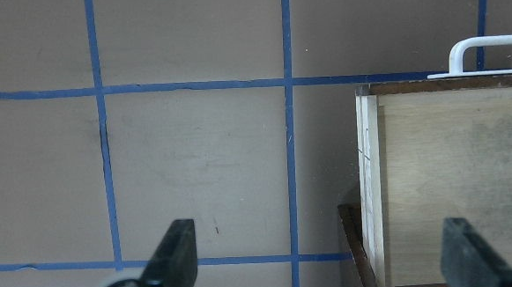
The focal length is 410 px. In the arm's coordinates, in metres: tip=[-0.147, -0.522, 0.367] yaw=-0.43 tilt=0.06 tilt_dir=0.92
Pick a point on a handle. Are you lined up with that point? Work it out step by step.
Handle: pixel (500, 40)
Going straight down, the gripper lands at: (301, 110)
Error right in the picture ≈ 0.172 m
Error up in the picture ≈ 0.077 m
Picture right, in the arm's axes = (cos(yaw), sin(yaw)) = (cos(-0.43), sin(-0.43)) = (0.909, -0.417)
Picture up, in the arm's axes = (-sin(yaw), cos(yaw)) = (0.417, 0.909)
Move = error right × picture right + error up × picture up = 0.172 × (0.909, -0.417) + 0.077 × (0.417, 0.909) = (0.188, -0.002) m
Goal = tip + move = (-0.147, -0.522) + (0.188, -0.002) = (0.041, -0.524) m
Distance to move = √(0.188² + (-0.002)²) = 0.188 m
Lined up (within 0.02 m)? 0.188 ≥ 0.02, so no
